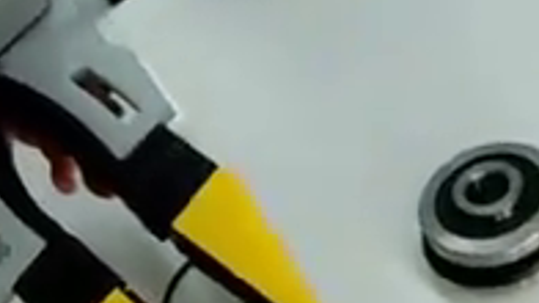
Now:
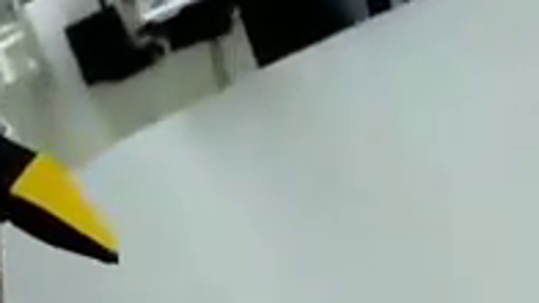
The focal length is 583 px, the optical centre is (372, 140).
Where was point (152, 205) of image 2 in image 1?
[156, 43]
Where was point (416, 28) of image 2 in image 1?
out of view
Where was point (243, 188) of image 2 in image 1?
[242, 7]
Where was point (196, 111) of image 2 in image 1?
out of view
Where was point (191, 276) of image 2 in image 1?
[190, 86]
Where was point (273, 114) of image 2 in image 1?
out of view
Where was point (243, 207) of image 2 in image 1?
[242, 21]
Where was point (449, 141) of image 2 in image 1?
out of view
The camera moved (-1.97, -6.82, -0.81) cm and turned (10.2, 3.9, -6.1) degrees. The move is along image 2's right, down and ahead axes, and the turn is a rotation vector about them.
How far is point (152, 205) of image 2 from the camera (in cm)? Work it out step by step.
In image 1: (156, 43)
Lens distortion: too large to triangulate
Depth by eye: about 42.6 cm
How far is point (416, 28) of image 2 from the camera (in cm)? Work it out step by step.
In image 1: out of view, so can't triangulate
Depth by eye: about 61.6 cm
